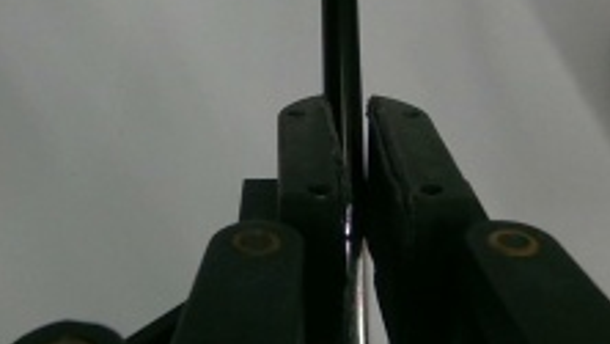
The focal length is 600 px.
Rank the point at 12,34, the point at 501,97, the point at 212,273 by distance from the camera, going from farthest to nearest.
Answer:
the point at 501,97, the point at 12,34, the point at 212,273

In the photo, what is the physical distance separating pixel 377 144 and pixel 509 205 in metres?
0.133

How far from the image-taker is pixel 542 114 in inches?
8.16

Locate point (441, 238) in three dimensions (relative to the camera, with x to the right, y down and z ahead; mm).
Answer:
(17, 8, 76)

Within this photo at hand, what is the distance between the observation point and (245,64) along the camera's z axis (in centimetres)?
19.4

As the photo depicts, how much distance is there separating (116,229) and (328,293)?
13.2cm

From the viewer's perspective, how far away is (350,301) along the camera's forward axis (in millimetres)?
84

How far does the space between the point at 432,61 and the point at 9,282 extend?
15.5 cm

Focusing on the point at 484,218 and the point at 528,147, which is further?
the point at 528,147

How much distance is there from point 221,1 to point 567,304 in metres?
0.156

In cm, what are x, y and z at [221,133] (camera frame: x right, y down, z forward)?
(-2.7, -1.3, 19.5)

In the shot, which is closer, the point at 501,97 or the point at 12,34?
the point at 12,34

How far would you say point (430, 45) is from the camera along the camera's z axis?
0.658 feet

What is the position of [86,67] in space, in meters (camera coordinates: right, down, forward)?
(-0.070, -0.034, 0.189)

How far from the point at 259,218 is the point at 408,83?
5.18 inches

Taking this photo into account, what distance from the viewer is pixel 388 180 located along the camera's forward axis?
0.083m

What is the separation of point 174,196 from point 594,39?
15.5cm

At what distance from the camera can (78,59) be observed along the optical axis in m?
0.188

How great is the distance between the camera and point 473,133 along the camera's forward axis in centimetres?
20.5

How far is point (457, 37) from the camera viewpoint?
202 millimetres

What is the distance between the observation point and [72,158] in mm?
190

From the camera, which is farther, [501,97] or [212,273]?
[501,97]

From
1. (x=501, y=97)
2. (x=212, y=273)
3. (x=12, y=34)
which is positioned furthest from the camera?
(x=501, y=97)
